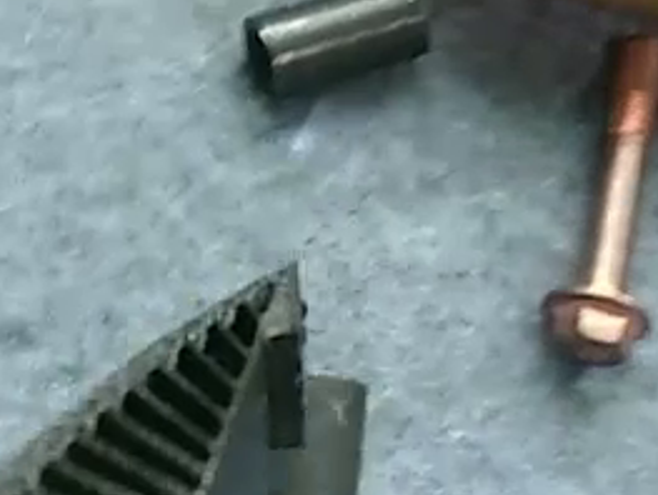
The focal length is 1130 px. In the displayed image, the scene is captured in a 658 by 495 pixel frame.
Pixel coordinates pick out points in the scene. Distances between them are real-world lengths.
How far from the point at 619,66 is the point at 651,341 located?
0.059 m

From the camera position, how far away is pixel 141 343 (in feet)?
0.675

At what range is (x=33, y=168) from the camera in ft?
0.696

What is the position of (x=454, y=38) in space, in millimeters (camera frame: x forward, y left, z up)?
(237, -27, 44)

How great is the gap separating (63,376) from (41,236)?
2.6 centimetres

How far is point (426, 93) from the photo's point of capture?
0.761 ft

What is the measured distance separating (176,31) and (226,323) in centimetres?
11.8

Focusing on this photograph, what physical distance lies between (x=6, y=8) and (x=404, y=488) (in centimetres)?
11.9

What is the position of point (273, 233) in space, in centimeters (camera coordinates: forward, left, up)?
(21.7, 1.0, 0.3)

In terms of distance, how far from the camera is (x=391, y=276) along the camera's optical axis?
8.60 inches

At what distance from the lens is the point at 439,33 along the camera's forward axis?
0.778ft

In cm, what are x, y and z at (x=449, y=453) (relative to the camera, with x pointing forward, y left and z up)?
(21.0, -2.2, -3.7)

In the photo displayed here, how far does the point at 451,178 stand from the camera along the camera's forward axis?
8.93 inches

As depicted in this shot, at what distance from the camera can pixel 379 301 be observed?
216 mm

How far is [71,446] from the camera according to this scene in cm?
10.1

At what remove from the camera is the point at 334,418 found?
0.193 metres

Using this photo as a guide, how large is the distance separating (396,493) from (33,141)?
3.66 inches
